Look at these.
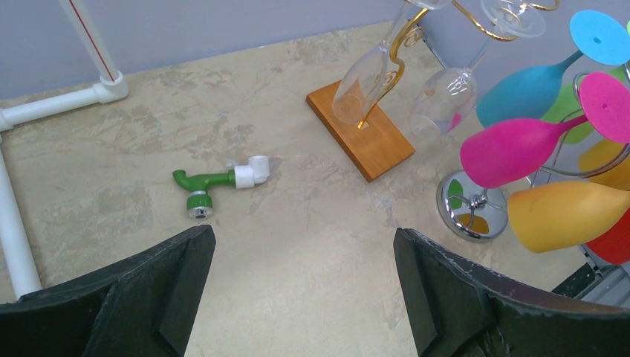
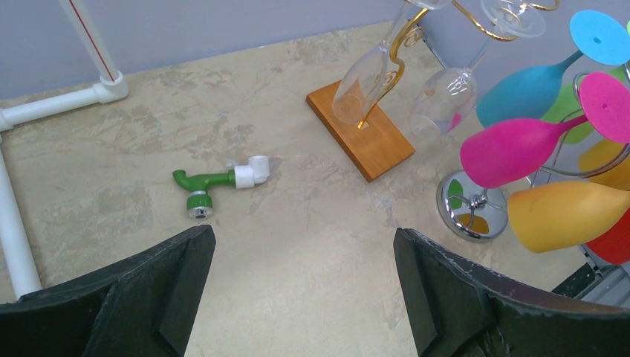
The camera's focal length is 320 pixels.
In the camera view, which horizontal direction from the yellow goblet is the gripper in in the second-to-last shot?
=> left
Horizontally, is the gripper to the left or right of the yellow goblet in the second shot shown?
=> left
